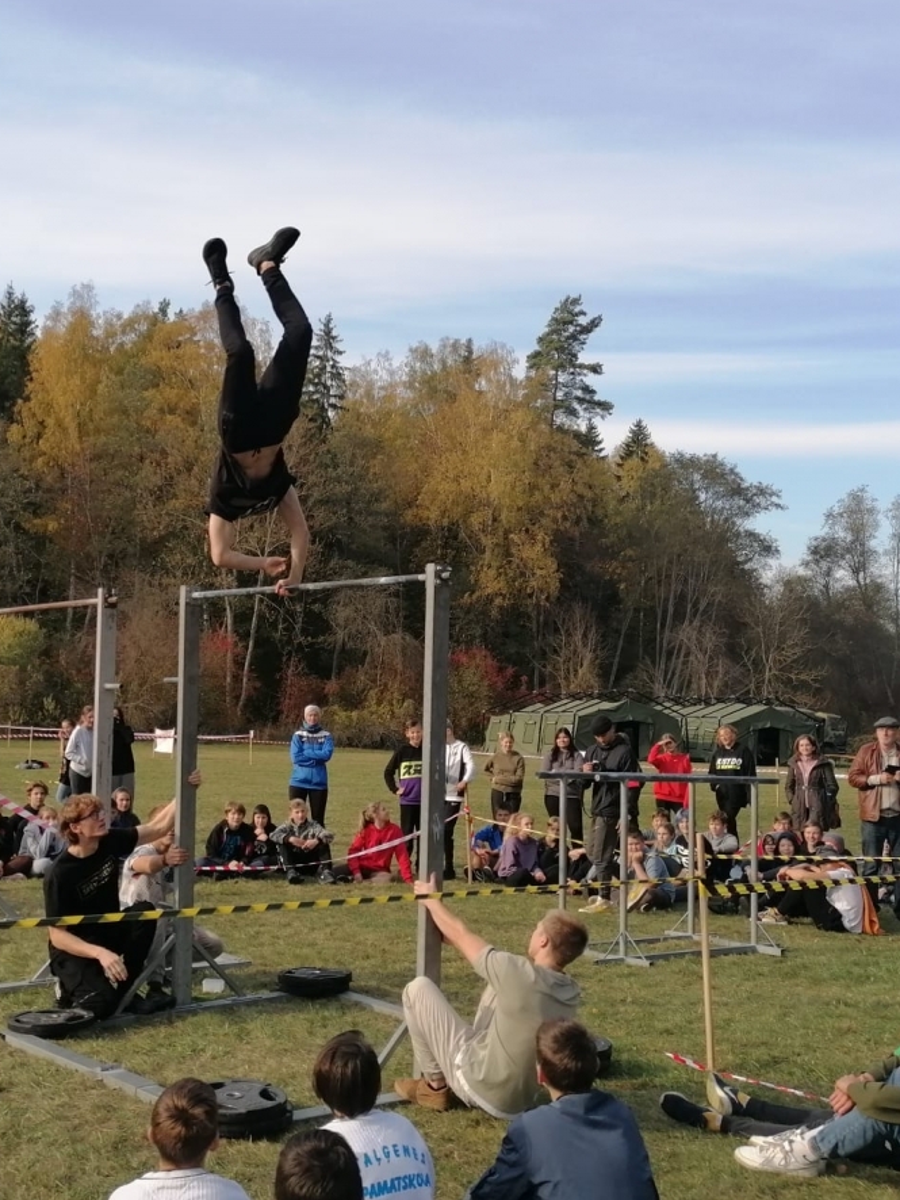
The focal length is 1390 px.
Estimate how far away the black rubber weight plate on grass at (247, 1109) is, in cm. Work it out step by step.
Endpoints: (217, 1110), (293, 1110)
Real size ≈ 31.4 cm
Size in pixels = 293 - 217 = 76 px
Distance from the camera = focal length · real size / size in pixels = 1390 · 31.4 / 76 = 574.3 cm
